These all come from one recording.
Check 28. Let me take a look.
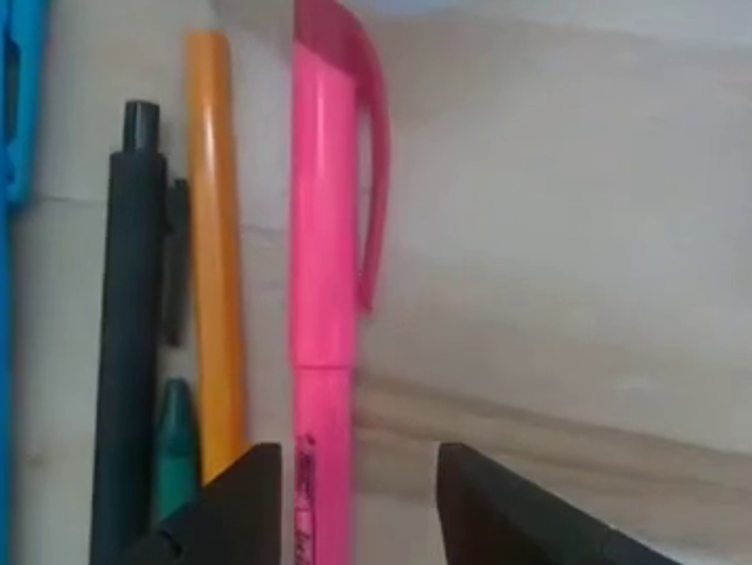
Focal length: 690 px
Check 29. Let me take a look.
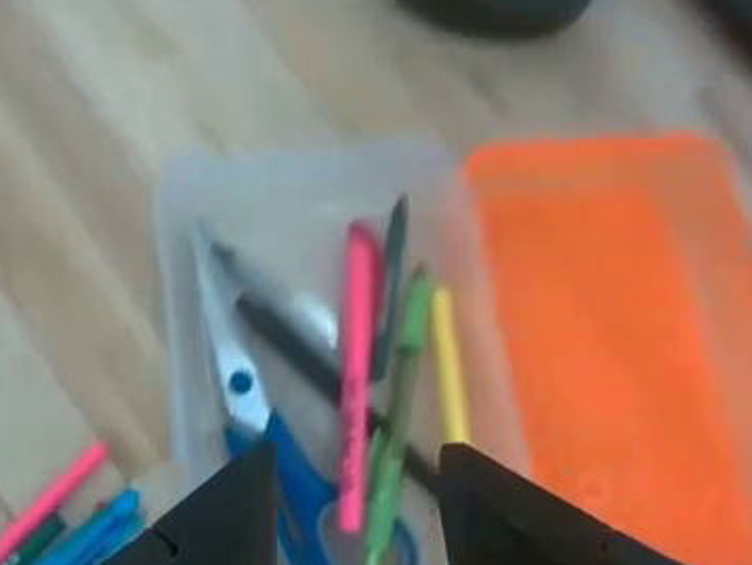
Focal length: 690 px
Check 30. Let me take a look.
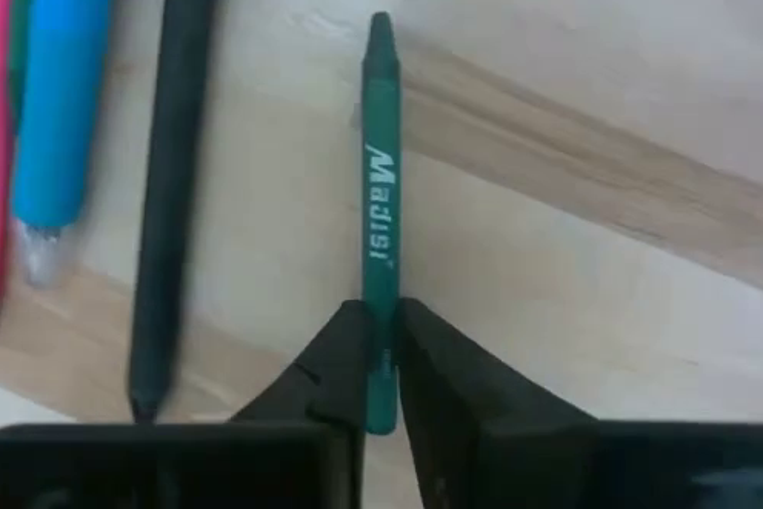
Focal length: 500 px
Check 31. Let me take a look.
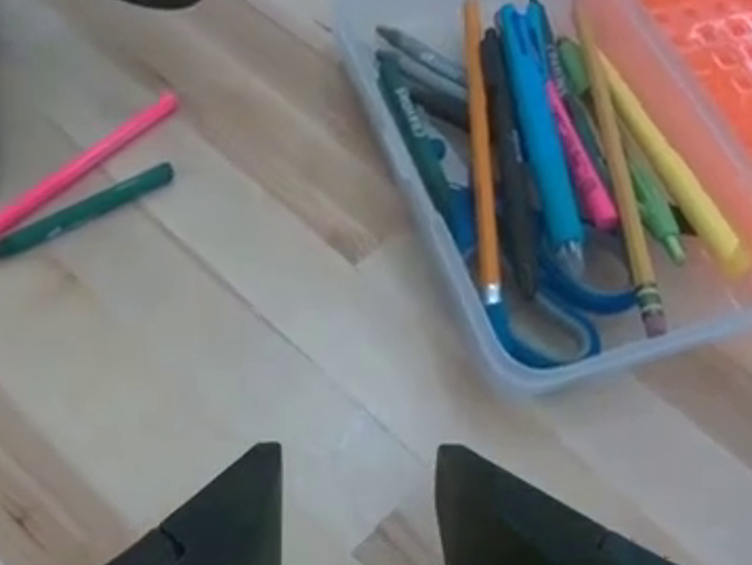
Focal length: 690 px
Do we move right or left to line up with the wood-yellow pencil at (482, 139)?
Right.

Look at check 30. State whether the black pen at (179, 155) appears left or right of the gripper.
Left.

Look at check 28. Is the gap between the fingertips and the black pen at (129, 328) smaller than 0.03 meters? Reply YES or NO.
NO.

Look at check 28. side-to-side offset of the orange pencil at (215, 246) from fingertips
Left: 0.025 meters.

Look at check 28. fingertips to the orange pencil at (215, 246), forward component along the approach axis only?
0.023 meters.

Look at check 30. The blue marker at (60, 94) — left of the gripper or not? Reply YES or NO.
YES.

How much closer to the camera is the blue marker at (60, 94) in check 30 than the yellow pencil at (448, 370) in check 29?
0.192 meters.

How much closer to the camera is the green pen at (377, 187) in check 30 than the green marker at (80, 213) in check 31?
0.204 meters.

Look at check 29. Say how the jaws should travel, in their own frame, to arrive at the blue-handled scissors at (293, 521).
Left: 0.012 meters; down: 0.106 meters; forward: 0.141 meters.

